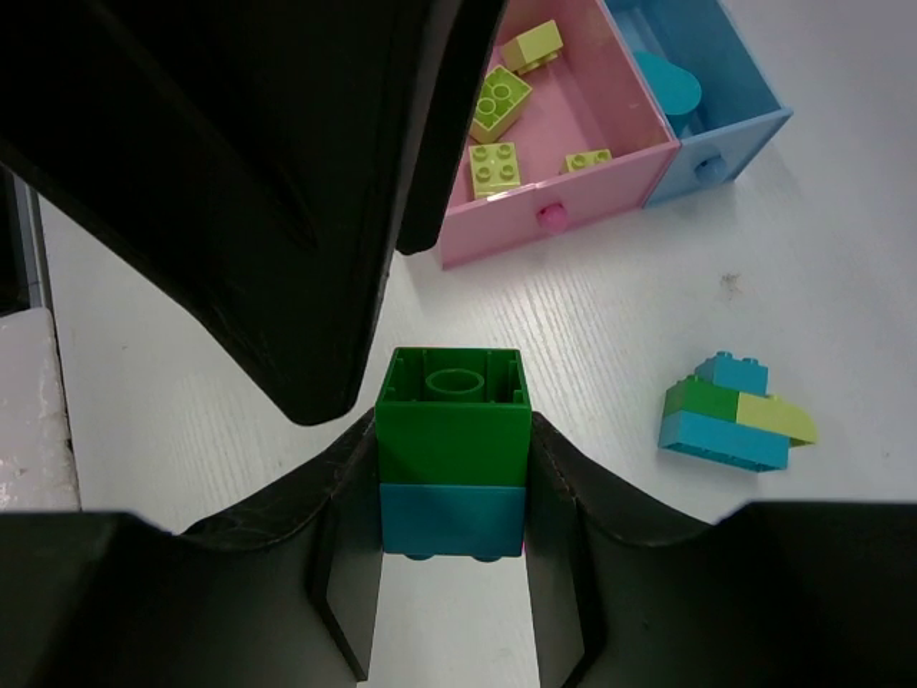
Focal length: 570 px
Suppose another picture is butted against this photo's right edge. Is the light-blue tray seen at [718, 141] nearer that shared border than the opposite edge?
yes
If you cut the picture in two and binned the half without the part of the light-blue tray seen at [718, 141], which half, right or left, did you bin?
left
